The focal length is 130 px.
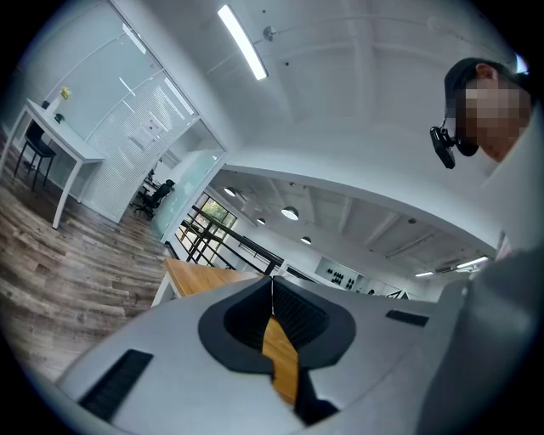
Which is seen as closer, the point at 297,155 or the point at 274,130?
the point at 297,155

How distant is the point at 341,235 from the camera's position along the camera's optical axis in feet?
20.03

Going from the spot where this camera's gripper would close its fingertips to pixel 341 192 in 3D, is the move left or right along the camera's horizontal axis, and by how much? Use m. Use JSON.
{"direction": "right", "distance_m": 0.942}

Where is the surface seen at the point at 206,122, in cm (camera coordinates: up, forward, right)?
(177.6, 200.8, -123.5)

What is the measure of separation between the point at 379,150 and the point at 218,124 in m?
2.99

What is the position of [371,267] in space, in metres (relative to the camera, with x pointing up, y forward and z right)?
(-2.553, 5.065, 4.844)

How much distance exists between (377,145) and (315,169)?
3.779 feet

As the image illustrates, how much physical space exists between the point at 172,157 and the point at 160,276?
399.0 cm

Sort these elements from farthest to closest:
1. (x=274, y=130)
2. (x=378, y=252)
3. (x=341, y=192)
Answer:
(x=378, y=252) > (x=274, y=130) > (x=341, y=192)

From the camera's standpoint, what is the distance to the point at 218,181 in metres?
5.40

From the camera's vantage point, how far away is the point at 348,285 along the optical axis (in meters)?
5.28

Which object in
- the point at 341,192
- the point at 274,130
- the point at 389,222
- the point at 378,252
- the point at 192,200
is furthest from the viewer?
the point at 378,252

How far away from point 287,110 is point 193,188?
2.57 metres

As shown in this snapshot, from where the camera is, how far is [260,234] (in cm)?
742.7

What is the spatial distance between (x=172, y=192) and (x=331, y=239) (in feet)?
22.24

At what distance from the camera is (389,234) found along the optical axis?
12.431 ft

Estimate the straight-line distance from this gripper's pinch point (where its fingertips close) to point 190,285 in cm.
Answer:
47.2

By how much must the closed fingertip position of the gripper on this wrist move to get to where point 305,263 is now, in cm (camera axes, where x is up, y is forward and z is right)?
(-240.1, 595.9, 170.6)

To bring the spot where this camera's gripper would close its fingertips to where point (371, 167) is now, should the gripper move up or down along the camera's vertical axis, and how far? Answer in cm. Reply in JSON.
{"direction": "up", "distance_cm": 69.2}

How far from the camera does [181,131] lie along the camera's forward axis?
1.75 m

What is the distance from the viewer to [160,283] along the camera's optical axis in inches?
42.59

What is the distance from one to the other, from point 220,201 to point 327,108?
5.51m

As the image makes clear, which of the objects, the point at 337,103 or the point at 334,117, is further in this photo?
the point at 334,117

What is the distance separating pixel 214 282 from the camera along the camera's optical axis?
53.5 cm

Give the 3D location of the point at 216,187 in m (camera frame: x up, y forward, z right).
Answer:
(1.240, 5.461, -2.470)

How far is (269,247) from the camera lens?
6.94 m

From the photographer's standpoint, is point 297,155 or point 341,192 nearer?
point 341,192
